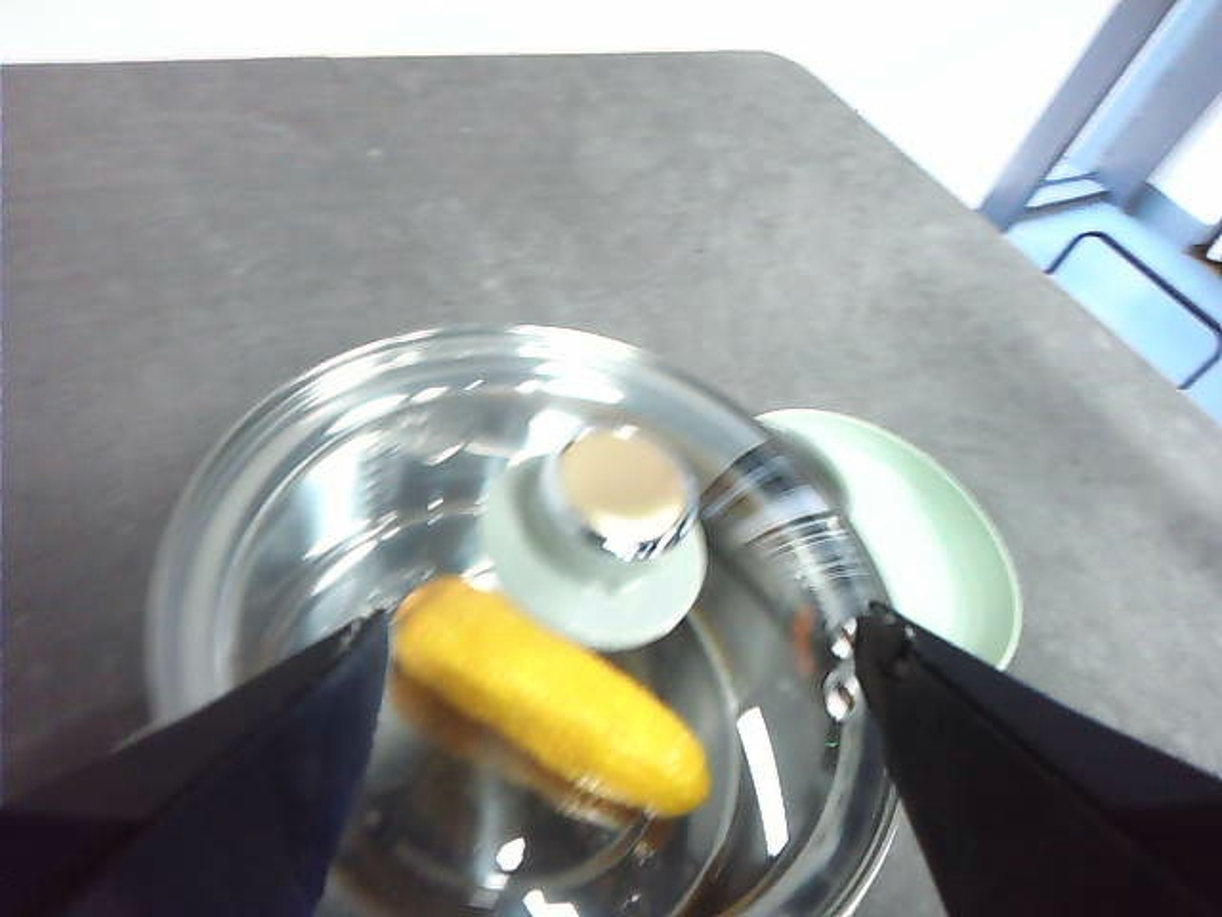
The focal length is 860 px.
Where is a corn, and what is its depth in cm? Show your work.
Location: (554, 696)
Endpoints: (406, 603), (703, 802)
Span in pixels = sqrt((703 - 406)^2 + (802 - 603)^2) = 358 px
Physical span ≈ 10.4 cm
Distance from the camera = focal length * physical span / span in pixels = 860 * 10.4 / 358 = 25.0 cm
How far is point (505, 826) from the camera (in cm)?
27.7
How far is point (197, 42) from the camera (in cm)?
63.6
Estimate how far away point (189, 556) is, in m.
0.252
